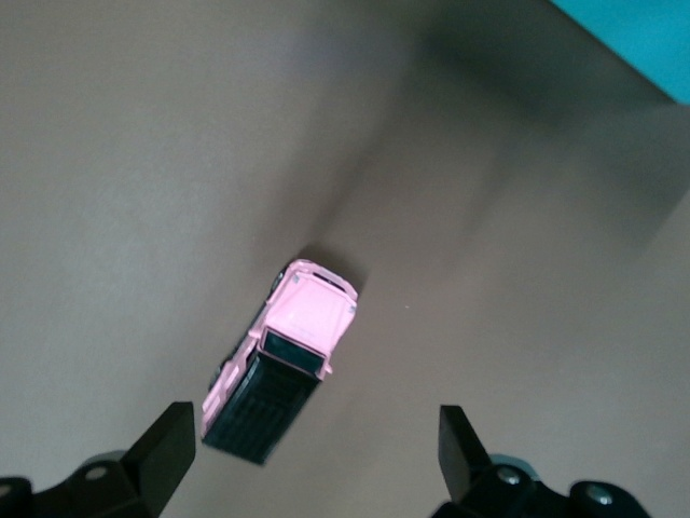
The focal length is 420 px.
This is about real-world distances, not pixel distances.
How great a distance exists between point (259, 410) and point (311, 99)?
0.526 ft

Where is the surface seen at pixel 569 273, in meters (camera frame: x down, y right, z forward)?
(0.008, 0.145, 0.271)

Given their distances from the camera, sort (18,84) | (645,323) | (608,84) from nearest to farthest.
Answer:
(18,84) < (608,84) < (645,323)

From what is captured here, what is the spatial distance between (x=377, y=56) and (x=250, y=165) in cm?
8.9

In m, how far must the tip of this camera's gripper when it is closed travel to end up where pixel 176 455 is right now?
0.054

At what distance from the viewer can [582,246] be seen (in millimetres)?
267

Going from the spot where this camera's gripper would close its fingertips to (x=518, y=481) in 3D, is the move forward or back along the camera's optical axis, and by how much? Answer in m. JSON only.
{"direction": "back", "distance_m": 0.063}

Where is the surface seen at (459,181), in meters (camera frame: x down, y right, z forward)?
(-0.046, 0.066, 0.244)

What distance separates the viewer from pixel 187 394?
255 millimetres

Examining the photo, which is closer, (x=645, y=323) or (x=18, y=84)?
(x=18, y=84)

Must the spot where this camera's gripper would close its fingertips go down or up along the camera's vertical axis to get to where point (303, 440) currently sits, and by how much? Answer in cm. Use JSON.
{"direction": "down", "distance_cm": 6.0}

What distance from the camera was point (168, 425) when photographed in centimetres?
13.1

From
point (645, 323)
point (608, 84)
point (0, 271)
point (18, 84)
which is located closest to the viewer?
point (18, 84)

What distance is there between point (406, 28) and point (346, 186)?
0.288ft

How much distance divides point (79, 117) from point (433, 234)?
0.199 meters

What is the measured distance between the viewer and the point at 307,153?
0.228 meters

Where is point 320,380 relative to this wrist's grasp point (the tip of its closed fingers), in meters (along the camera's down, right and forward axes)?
(-0.002, -0.002, 0.036)

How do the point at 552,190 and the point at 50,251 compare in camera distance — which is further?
the point at 552,190

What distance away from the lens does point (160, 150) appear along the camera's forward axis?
21.6 centimetres

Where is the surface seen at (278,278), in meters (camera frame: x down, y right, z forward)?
(0.011, -0.040, 0.241)

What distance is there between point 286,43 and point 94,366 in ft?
0.690

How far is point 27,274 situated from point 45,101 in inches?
3.58

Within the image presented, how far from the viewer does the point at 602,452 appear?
31.8 centimetres

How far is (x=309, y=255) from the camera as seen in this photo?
0.243 meters

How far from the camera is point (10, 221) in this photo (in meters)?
0.214

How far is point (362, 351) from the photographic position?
0.265 meters
